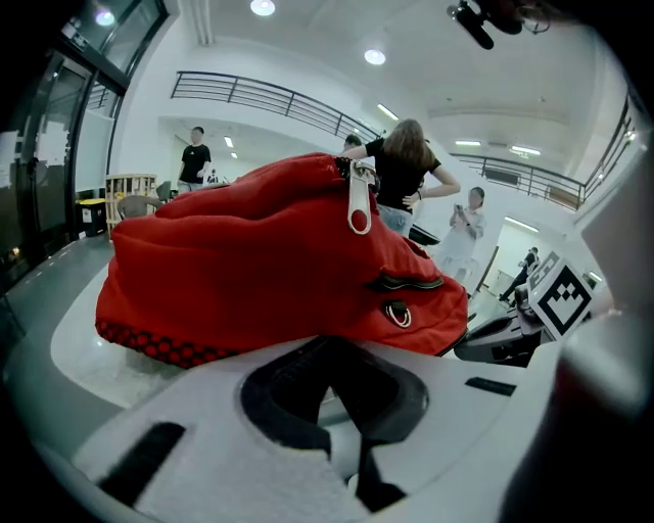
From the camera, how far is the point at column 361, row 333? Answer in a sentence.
Seen from the camera, the point at column 361, row 333 lies at a depth of 4.3 inches.

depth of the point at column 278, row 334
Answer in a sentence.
Looking through the camera, the point at column 278, row 334 is about 3.7 inches away.

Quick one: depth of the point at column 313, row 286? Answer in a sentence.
In camera coordinates, the point at column 313, row 286 has a depth of 3.9 inches.

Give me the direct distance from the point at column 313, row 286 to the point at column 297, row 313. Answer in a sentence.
The point at column 313, row 286 and the point at column 297, row 313 are 0.8 inches apart.

